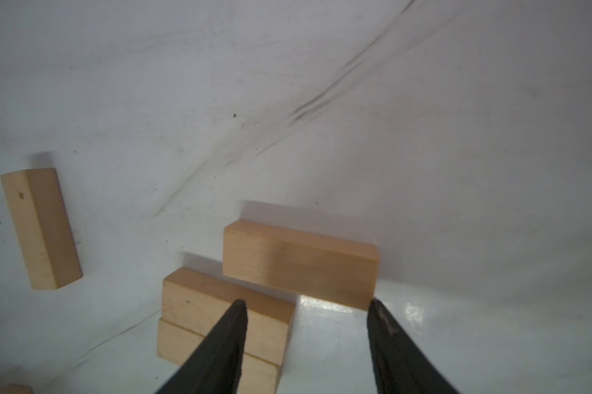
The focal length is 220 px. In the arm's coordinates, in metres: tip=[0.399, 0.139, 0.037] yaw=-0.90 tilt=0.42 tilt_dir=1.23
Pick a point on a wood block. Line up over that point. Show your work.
Wood block: at (323, 267)
Spot straight below the gripper: (309, 295)
Offset right in the image ≈ 0.007 m
Offset up in the image ≈ 0.014 m
Image right, in the arm's axes = (cos(yaw), sin(yaw)) = (cos(-0.90), sin(-0.90)) = (0.622, -0.783)
Image up, in the arm's axes = (-sin(yaw), cos(yaw)) = (0.783, 0.622)
Move = offset right × image right + offset up × image up = 0.007 × (0.622, -0.783) + 0.014 × (0.783, 0.622) = (0.015, 0.003) m
New position = tip + move = (0.399, 0.139) + (0.015, 0.003) = (0.414, 0.142) m
Distance to move = √(0.015² + 0.003²) = 0.015 m
Lined up to begin with (within 0.02 m)? 0.015 < 0.02, so yes
